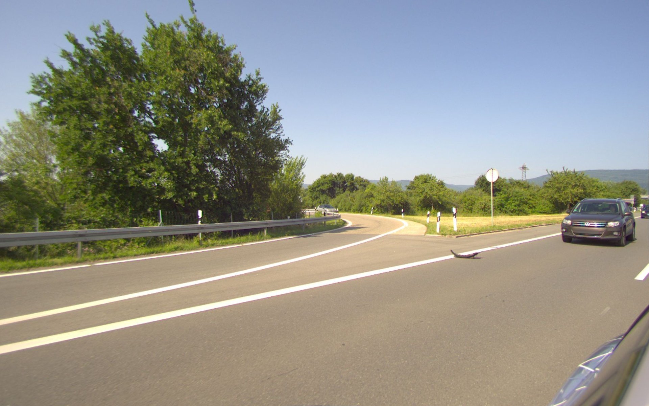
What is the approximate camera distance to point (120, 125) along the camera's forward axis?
15.5m

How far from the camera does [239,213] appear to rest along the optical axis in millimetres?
16548

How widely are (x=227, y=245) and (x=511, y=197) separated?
62.3m

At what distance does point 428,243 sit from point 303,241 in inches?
191

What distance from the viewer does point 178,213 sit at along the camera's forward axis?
54.1 ft

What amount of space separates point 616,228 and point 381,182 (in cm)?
4895

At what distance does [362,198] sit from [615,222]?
53047 mm

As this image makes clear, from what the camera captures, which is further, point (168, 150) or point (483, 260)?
point (168, 150)

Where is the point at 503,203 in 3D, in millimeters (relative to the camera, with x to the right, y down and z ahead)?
(33857, 730, 62034)

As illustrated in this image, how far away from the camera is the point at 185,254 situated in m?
10.4

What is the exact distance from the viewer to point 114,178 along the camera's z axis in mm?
12571

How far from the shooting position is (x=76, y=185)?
40.8ft

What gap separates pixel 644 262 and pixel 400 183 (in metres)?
51.0

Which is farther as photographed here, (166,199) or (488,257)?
(166,199)

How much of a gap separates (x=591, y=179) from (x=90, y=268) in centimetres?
7658

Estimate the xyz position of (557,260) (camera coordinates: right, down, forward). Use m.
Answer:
(6.03, 1.49, 8.53)

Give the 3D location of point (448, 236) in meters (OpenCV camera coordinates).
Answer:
(5.56, 1.56, 14.58)

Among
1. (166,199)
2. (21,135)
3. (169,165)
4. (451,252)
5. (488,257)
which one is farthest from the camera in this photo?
(21,135)

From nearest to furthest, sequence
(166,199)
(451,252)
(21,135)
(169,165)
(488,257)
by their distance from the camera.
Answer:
(488,257), (451,252), (169,165), (166,199), (21,135)

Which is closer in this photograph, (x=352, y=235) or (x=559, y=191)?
(x=352, y=235)

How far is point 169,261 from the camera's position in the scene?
8999 millimetres

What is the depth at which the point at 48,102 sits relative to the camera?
13.7 m

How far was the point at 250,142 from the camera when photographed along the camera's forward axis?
15.7m
